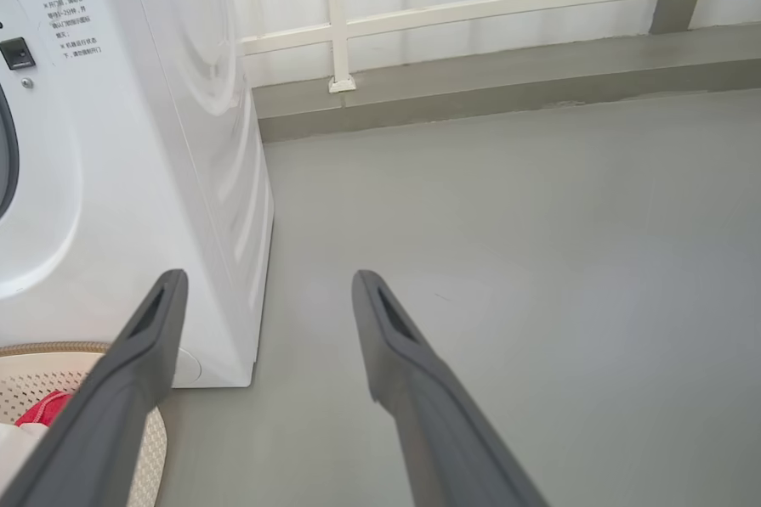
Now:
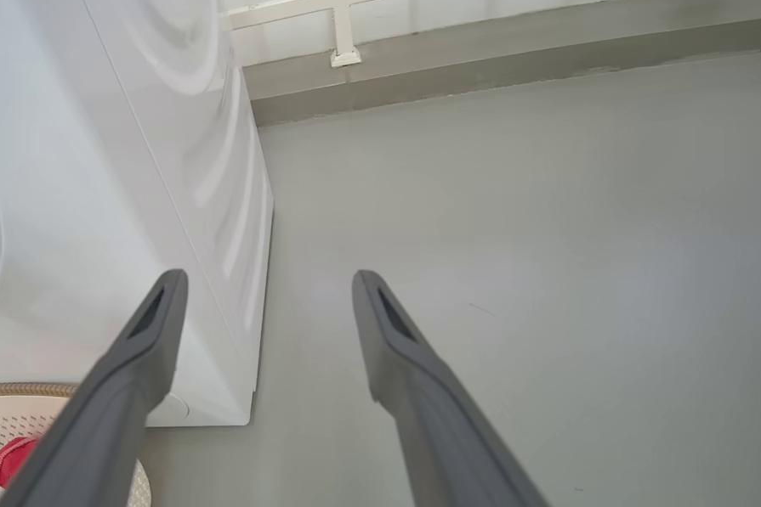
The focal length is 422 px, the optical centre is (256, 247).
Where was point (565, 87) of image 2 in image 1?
[534, 118]
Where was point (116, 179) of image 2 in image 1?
[170, 175]
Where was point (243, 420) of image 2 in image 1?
[245, 383]
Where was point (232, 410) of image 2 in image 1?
[237, 371]
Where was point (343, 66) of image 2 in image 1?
[339, 92]
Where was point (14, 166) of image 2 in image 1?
[97, 162]
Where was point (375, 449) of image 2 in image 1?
[354, 409]
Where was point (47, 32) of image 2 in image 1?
[137, 73]
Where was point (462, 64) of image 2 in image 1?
[445, 94]
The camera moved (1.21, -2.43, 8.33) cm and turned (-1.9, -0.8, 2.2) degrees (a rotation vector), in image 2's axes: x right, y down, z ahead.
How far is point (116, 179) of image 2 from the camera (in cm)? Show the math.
In image 1: (170, 175)
Lens distortion: small
Without the rotation = (170, 175) rotated by (1.9, 0.8, -2.2) degrees = (173, 164)
Shift in x = 173 - 116 = 57 px
Pixels from centre = 173 - 256 = -83 px
Depth = (focal length * move right - pixels from centre * move ahead) / shift = (422 * 1.21 - (-83) * 8.33) / 57 = (510.62 - (-691.39)) / 57 = 1202.01 / 57 = 21.1 cm
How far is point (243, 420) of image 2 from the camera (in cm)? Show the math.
In image 1: (245, 383)
Lens distortion: small
Without the rotation = (245, 383) rotated by (1.9, 0.8, -2.2) degrees = (256, 368)
Shift in y = 368 - 420 = -52 px
Pixels from centre = 368 - 247 = 121 px
Depth = (focal length * move down - pixels from centre * move ahead) / shift = (422 * (-2.43) - 121 * 8.33) / (-52) = (-1025.46 - 1007.93) / (-52) = -2033.39 / (-52) = 39.1 cm
